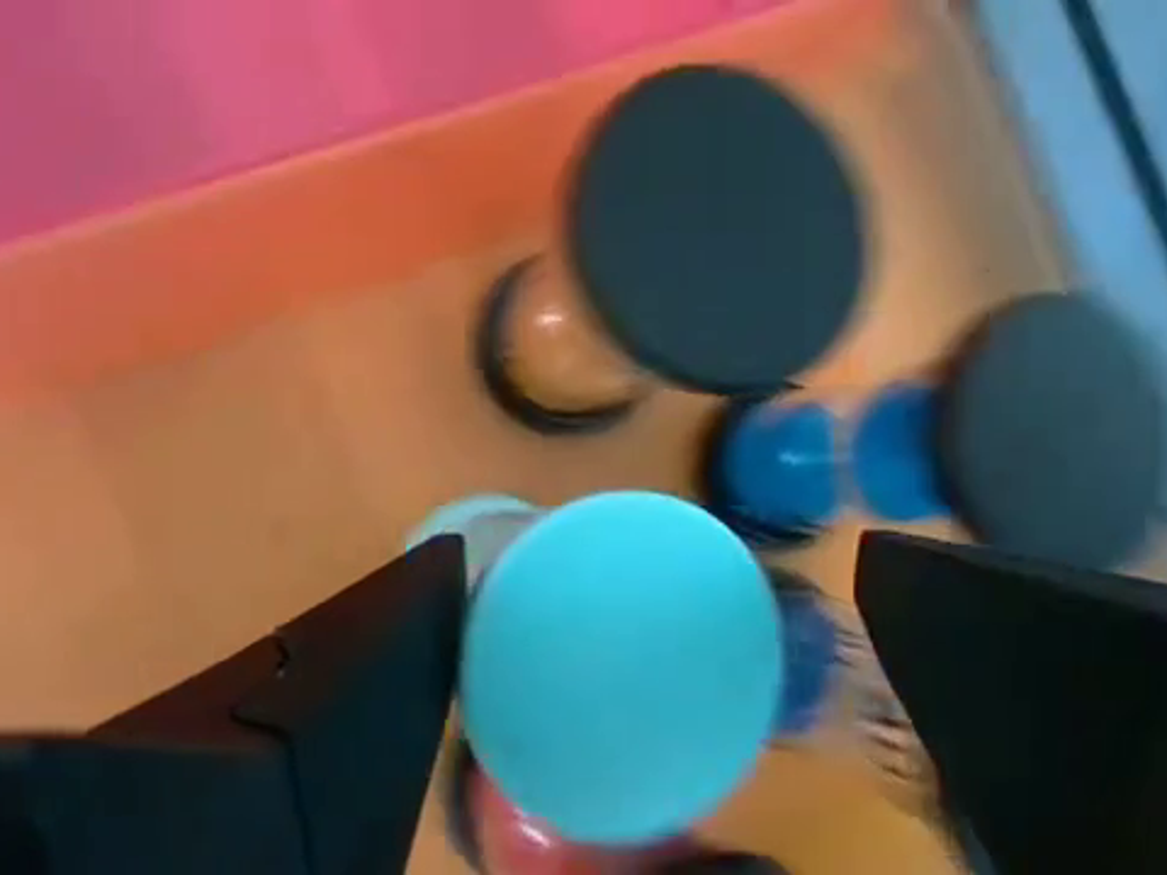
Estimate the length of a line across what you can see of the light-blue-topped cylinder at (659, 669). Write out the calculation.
Actual span ≈ 4.1 cm
Edge pixels: (460, 669), (781, 669)
Span in the image = 781 − 460 = 321 px
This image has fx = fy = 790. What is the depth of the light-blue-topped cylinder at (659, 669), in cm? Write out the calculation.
Depth = focal length × actual span / span in the image = 790 × 4.1 / 321 = 10.1 cm
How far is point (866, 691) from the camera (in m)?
0.14
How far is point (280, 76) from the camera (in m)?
0.19
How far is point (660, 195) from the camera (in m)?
0.11
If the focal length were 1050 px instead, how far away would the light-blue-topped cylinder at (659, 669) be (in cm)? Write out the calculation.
Depth = focal length × actual span / span in the image = 1050 × 4.1 / 321 = 13.4 cm
